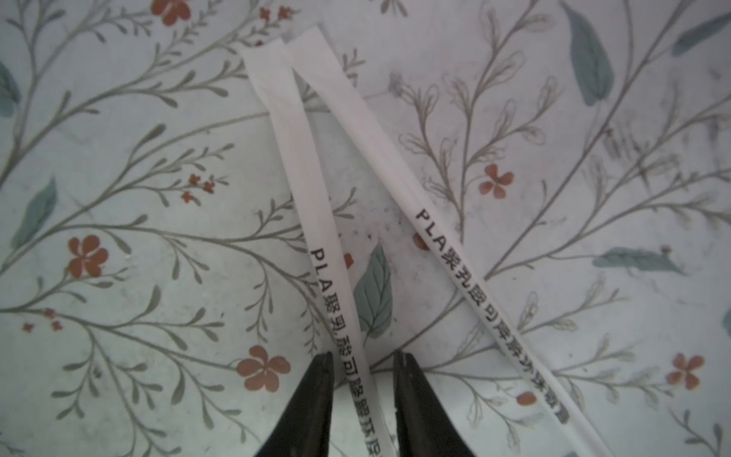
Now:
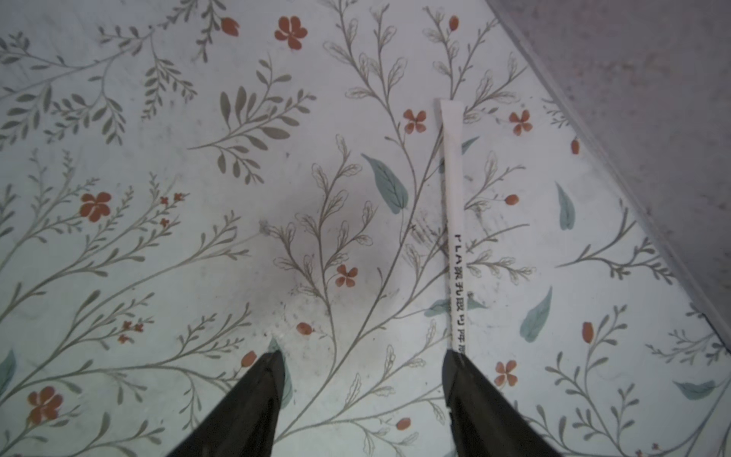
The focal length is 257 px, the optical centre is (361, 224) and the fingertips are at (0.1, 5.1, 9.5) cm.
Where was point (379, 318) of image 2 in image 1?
[529, 252]
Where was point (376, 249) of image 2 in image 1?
[547, 153]
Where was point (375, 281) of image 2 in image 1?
[535, 199]
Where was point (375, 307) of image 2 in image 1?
[526, 235]
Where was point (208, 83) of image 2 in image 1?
out of view
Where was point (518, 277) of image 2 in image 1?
out of view
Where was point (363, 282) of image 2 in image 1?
[517, 196]
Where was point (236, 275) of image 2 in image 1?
[345, 145]
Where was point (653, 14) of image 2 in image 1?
out of view
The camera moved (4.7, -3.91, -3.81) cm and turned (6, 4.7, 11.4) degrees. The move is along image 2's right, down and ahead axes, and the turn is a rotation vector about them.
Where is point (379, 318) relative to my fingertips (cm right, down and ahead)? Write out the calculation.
Same point in image 1: (529, 252)
Lens distortion: small
With the camera's turn undone = (529, 252) rotated by (-6, -4.7, -11.4) degrees = (507, 247)
Disparity in x = 507 - 379 = 128 px
Pixels from centre = 507 - 361 = 146 px
Depth = (focal length * move right - pixels from centre * move ahead) / disparity = (257 * 4.7 - 146 * (-3.81)) / 128 = (1207.9 - (-556.26)) / 128 = 1764.16 / 128 = 13.8 cm
Right of the camera ≈ 1.0 cm
Down from the camera ≈ 4.7 cm
Offset = (right, down, depth) - fingertips = (1.0, 4.7, 13.8) - (0.1, 5.1, 9.5) = (0.9, -0.4, 4.3) cm
Would closing now pinch that exact spot? no
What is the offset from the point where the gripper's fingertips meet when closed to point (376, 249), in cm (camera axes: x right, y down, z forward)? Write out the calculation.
Same point in image 1: (547, 153)
Lens distortion: small
With the camera's turn undone = (547, 153) rotated by (-6, -4.7, -11.4) degrees = (499, 154)
Disparity in x = 499 - 376 = 123 px
Pixels from centre = 499 - 361 = 138 px
Depth = (focal length * move right - pixels from centre * move ahead) / disparity = (257 * 4.7 - 138 * (-3.81)) / 123 = (1207.9 - (-525.78)) / 123 = 1733.68 / 123 = 14.1 cm
Right of the camera = (x - centre x) * depth / focal length = (376 - 361) * 14.1 / 257 = 0.8 cm
Down from the camera = (y - centre y) * depth / focal length = (249 - 224) * 14.1 / 257 = 1.4 cm
Offset = (right, down, depth) - fingertips = (0.8, 1.4, 14.1) - (0.1, 5.1, 9.5) = (0.7, -3.7, 4.6) cm
Would closing now pinch that exact spot? no
